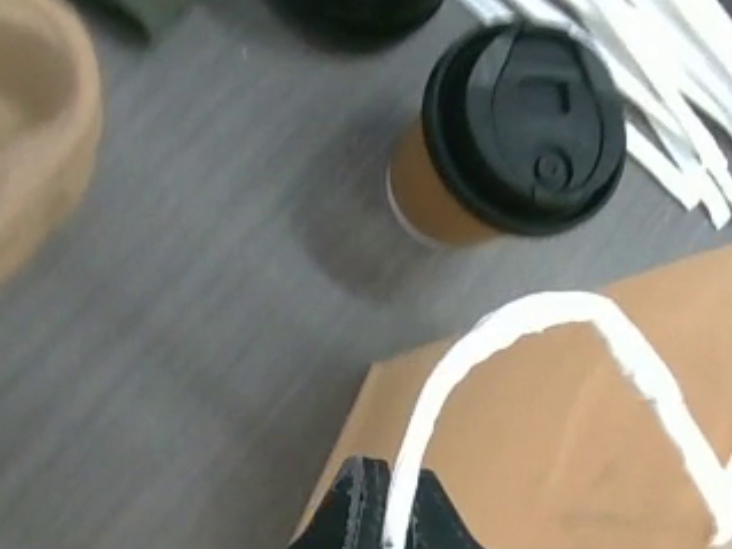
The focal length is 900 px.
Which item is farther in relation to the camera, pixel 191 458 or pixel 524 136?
pixel 191 458

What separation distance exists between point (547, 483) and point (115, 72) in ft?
0.946

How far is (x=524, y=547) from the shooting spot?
0.201m

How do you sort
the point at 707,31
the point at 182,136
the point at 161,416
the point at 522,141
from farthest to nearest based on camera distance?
the point at 707,31 > the point at 182,136 > the point at 161,416 > the point at 522,141

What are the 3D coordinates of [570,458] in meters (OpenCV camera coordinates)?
(0.047, 0.043, 0.204)

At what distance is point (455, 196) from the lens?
0.354 meters

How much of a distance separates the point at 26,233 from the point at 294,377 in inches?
5.47

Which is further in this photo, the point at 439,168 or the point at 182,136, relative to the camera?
the point at 182,136

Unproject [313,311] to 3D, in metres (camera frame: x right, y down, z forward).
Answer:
(-0.024, 0.018, 0.416)

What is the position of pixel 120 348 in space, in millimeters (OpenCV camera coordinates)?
(-104, 32, 386)

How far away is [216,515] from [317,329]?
9.4cm

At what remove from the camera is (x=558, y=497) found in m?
0.200

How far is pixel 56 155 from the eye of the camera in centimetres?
29.2

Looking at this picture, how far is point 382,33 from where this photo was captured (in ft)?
1.387

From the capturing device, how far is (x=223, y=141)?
1.376ft

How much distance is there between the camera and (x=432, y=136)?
1.151 ft

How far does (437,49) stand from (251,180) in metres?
0.121

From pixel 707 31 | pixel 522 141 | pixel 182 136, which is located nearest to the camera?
pixel 522 141

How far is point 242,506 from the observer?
388mm

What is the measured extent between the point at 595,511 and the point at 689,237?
0.339 meters

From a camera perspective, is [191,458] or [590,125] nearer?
[590,125]

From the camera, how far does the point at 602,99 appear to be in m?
0.364
